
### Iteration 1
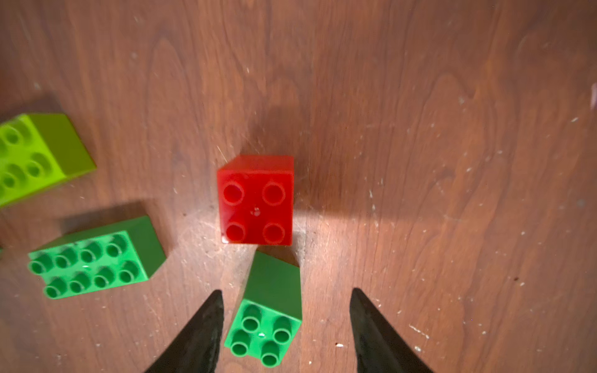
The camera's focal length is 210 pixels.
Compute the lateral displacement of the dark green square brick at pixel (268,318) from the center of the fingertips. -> 1.1 centimeters to the left, approximately.
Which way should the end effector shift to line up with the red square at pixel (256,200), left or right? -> Left for the red square at pixel (256,200).
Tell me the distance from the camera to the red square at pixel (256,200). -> Depth: 8.6 centimeters.

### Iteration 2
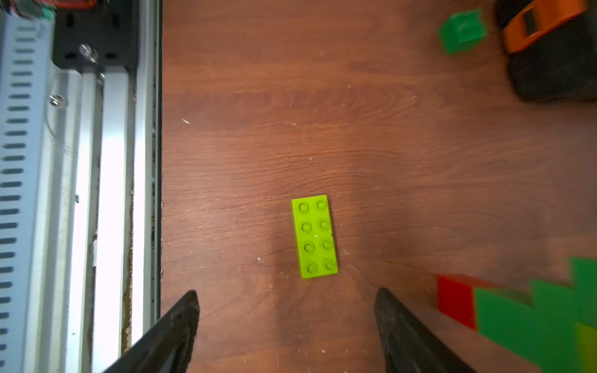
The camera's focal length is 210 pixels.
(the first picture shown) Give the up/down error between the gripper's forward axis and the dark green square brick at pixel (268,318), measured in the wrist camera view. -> Should be 1.4 centimeters down.
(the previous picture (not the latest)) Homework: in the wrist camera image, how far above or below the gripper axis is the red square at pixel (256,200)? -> Move 4.3 centimeters up.
